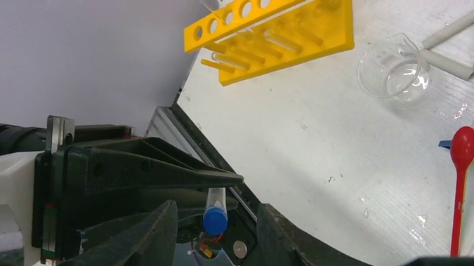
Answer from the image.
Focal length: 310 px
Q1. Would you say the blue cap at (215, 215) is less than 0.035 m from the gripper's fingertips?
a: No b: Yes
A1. b: Yes

